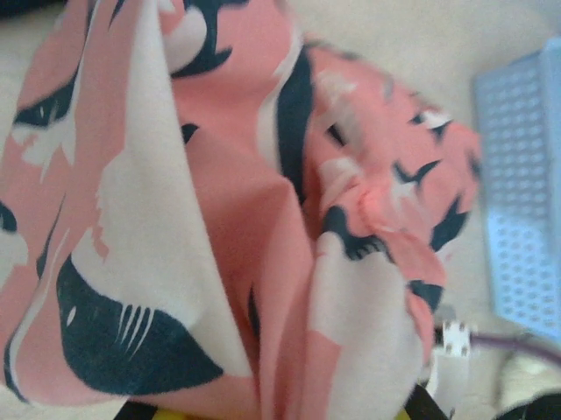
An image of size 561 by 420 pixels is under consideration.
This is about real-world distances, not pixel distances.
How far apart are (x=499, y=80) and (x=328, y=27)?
0.716 ft

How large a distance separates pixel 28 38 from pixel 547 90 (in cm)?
46.4

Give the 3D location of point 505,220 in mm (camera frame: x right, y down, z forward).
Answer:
(277, 11, 410)

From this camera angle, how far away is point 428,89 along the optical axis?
384mm

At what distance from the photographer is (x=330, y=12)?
0.324m

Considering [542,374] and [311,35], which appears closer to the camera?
[311,35]

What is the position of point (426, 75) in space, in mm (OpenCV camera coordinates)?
(169, -152, 382)

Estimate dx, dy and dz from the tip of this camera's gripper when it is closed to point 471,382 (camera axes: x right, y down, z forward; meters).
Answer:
(0.253, 0.187, 0.348)

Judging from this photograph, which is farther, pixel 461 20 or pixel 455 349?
pixel 461 20

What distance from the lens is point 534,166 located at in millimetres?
373

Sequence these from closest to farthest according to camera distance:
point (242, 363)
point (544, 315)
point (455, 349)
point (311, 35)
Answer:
point (242, 363) < point (455, 349) < point (311, 35) < point (544, 315)

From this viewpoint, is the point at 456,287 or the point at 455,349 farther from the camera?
the point at 456,287

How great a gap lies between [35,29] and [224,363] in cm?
26.4

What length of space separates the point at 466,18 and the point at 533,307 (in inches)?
13.78

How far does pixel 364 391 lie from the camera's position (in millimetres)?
60

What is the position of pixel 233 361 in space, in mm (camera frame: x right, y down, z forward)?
(-9, 31, 71)

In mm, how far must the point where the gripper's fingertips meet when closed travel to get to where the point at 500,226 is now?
425

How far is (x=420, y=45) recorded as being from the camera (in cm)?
37.5

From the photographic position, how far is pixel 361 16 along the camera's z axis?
0.340 meters

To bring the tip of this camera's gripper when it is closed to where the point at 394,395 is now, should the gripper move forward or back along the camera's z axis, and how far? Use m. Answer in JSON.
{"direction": "back", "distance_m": 0.035}

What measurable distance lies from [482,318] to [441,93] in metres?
0.293

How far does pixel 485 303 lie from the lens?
1.465ft

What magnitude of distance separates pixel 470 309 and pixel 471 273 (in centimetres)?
4.6

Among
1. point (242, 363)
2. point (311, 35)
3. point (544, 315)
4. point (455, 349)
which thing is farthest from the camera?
point (544, 315)

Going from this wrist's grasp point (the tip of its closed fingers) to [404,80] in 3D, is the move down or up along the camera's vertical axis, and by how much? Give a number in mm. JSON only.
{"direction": "up", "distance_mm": 176}

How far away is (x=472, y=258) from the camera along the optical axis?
0.432 m

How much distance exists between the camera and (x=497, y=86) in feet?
1.288
